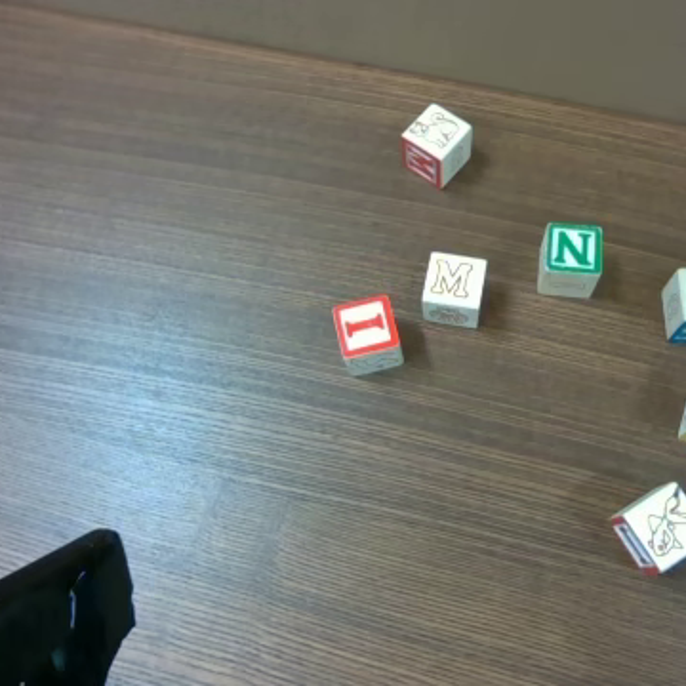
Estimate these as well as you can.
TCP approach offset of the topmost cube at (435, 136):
30.6 cm
